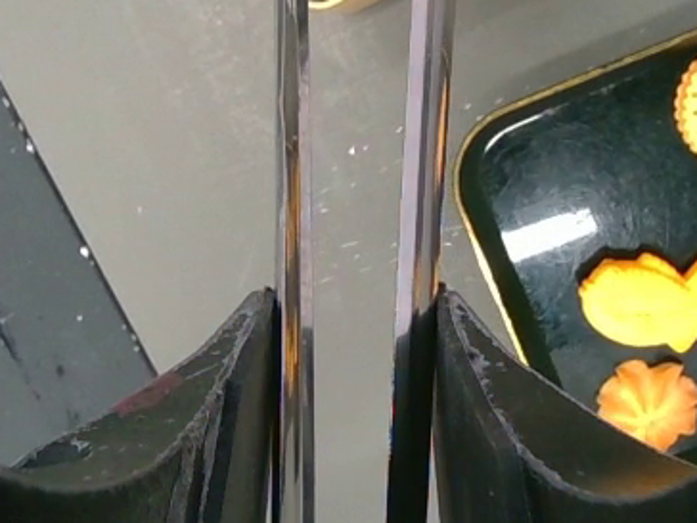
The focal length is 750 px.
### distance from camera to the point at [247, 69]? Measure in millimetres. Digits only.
316

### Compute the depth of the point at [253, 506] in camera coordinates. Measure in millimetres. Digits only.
109

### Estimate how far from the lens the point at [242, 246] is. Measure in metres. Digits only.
0.341

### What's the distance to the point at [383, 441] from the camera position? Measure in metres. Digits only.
0.359

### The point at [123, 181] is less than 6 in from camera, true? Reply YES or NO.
NO

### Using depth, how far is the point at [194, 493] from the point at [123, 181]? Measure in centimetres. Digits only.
28.9

